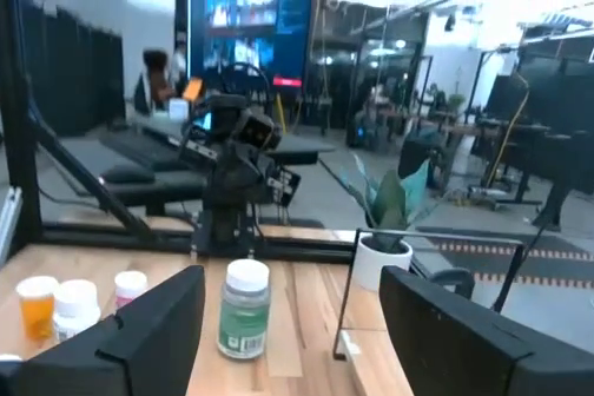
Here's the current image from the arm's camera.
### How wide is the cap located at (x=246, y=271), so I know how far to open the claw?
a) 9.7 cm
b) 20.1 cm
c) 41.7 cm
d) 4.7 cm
d

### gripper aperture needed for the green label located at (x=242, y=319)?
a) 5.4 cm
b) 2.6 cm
a

